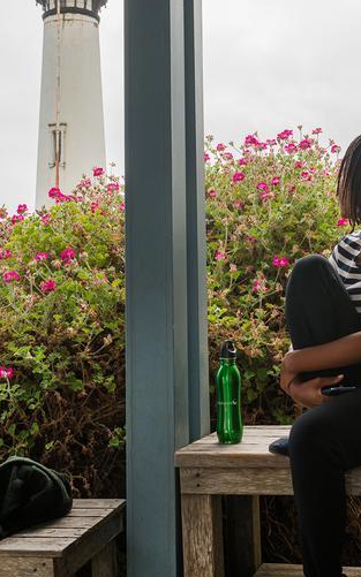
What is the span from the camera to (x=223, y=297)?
3305 millimetres

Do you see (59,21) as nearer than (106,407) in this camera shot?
No

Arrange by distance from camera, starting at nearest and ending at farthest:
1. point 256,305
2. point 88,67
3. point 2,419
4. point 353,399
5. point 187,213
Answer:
1. point 353,399
2. point 187,213
3. point 2,419
4. point 256,305
5. point 88,67

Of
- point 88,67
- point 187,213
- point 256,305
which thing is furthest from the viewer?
point 88,67

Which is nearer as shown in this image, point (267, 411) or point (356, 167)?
point (356, 167)

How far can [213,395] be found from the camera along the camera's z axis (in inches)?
120

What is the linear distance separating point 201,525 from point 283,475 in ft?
0.97

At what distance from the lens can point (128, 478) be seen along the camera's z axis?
2.34m

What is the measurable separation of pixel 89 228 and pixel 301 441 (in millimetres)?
2183

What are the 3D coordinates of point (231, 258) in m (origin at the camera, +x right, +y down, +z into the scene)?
(0.25, -0.15, 3.66)

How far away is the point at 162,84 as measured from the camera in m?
2.26

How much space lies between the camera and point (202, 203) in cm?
250

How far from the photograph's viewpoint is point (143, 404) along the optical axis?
2292 millimetres

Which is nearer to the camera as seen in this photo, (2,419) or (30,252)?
(2,419)

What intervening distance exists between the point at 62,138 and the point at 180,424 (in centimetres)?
1949

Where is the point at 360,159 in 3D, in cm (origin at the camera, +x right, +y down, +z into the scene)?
(53, -38, 216)

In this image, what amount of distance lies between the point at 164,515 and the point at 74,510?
1.00ft

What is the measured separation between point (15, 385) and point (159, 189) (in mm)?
1117

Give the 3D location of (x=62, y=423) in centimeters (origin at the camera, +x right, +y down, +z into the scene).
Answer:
(-45, 52, 297)

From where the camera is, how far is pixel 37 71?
21920 mm

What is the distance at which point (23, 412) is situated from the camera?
9.77 feet

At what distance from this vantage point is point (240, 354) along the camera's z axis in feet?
10.2

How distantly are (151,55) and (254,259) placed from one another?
1.62 meters
